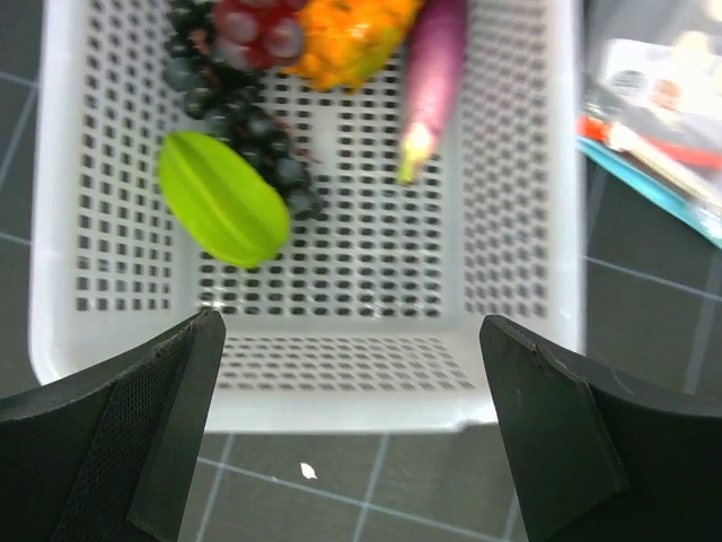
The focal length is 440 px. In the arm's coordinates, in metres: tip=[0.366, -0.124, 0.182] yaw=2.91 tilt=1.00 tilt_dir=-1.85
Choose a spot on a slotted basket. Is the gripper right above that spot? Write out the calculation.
Slotted basket: pixel (354, 330)
Going straight down, the gripper lands at: (336, 326)
Gap right in the image ≈ 0.013 m
Gap up in the image ≈ -0.002 m
Image right, in the arm's axes = (cos(yaw), sin(yaw)) = (cos(2.91), sin(2.91)) = (-0.973, 0.230)
Image up, in the arm's axes = (-sin(yaw), cos(yaw)) = (-0.230, -0.973)
Move = gap right × image right + gap up × image up = 0.013 × (-0.973, 0.230) + (-0.002) × (-0.230, -0.973) = (-0.012, 0.005) m
New position = tip + move = (0.366, -0.124) + (-0.012, 0.005) = (0.354, -0.119) m
Length of the move = √((-0.012)² + 0.005²) = 0.013 m
Lined up (within 0.02 m)? 0.013 < 0.02, so yes
